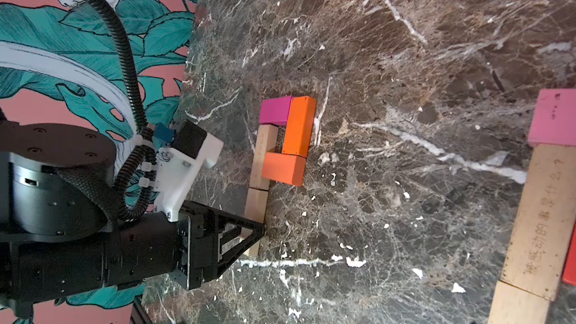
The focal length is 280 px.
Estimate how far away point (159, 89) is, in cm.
66.0
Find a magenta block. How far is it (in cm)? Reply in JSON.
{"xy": [274, 108], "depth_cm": 34.3}
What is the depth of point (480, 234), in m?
0.184
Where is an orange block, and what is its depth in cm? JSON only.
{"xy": [303, 104], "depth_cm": 30.7}
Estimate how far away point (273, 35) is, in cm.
39.9
